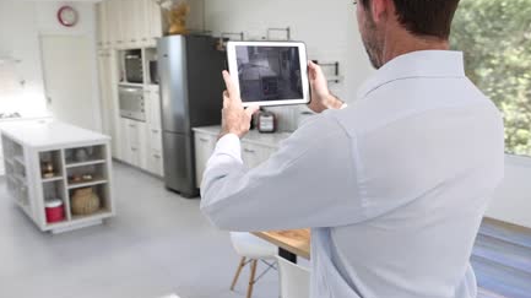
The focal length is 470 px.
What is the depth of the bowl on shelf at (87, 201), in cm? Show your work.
Edges: (70, 201), (101, 201)
Real size ≈ 29.0 cm
Size in pixels = 101 − 70 = 31 px
Distance = focal length × real size / size in pixels = 470 × 29.0 / 31 = 439.7 cm
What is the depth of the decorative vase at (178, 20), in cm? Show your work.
Edges: (177, 3), (177, 34)
Real size ≈ 34.9 cm
Size in pixels = 34 − 3 = 31 px
Distance = focal length × real size / size in pixels = 470 × 34.9 / 31 = 529.1 cm
